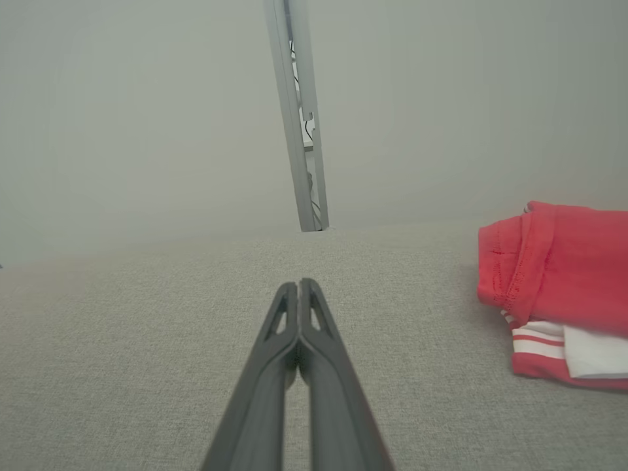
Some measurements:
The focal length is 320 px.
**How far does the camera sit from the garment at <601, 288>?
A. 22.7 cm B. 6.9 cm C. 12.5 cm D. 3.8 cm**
A.

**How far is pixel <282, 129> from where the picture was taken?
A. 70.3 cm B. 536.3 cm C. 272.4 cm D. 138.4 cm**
A.

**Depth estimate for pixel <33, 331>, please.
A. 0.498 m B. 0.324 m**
B.

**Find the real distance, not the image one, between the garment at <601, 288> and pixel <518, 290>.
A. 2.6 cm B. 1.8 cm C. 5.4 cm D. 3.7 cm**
C.

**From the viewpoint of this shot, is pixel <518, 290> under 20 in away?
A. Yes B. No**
A.

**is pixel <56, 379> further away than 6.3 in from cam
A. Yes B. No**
A.

